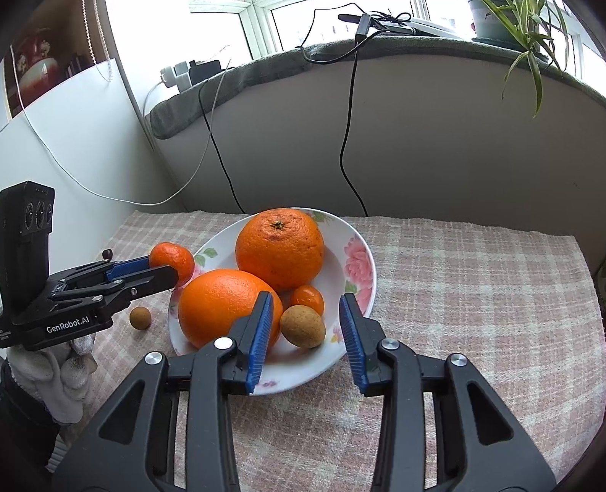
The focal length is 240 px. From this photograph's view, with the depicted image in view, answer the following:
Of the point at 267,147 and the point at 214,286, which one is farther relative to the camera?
the point at 267,147

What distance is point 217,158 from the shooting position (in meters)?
0.415

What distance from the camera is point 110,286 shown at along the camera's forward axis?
0.371ft

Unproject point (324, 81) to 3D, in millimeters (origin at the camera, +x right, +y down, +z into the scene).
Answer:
(28, -223, 262)

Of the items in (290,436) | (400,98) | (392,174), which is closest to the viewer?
(290,436)

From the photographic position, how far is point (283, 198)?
1.404ft

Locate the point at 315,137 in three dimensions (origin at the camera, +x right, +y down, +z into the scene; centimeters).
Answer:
(1.8, -16.3, 32.6)

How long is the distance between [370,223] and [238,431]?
0.232m

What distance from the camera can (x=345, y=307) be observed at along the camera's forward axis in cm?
10.5

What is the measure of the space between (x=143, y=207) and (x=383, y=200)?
549 mm

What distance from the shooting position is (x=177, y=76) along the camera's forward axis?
327 mm

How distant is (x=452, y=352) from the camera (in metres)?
0.132

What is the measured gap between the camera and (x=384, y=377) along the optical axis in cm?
6.5

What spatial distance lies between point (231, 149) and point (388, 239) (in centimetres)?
31.9

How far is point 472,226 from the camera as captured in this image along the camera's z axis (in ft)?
0.664

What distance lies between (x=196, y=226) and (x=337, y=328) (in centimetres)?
26.9

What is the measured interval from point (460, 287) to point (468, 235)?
6.7 cm

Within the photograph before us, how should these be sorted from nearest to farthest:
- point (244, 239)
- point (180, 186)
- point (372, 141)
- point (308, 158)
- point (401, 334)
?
point (401, 334) → point (244, 239) → point (372, 141) → point (308, 158) → point (180, 186)

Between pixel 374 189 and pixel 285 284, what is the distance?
249 millimetres

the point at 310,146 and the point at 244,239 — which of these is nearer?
the point at 244,239

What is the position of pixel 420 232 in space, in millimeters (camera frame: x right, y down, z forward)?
(120, -13, 219)

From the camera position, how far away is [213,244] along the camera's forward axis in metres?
0.235
